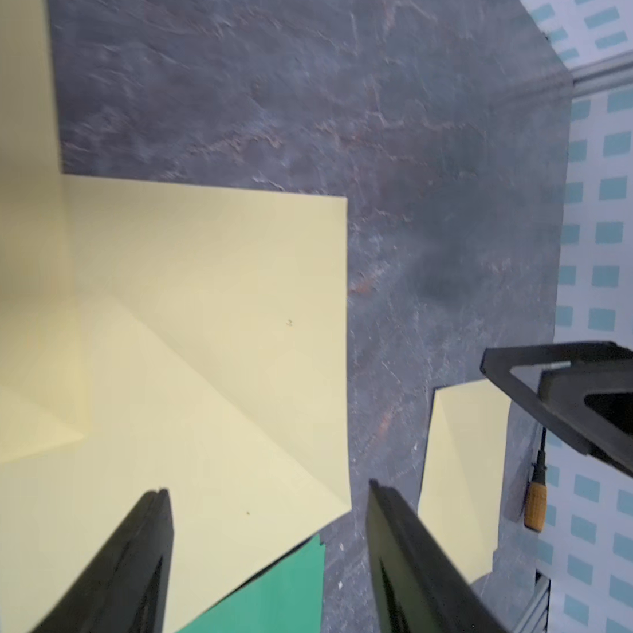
| end effector to the pale yellow sheet @ (466, 438) axial | 21.4 centimeters |
| the pale yellow sheet @ (466, 438) left/right from fingers | right by 19.8 centimeters |
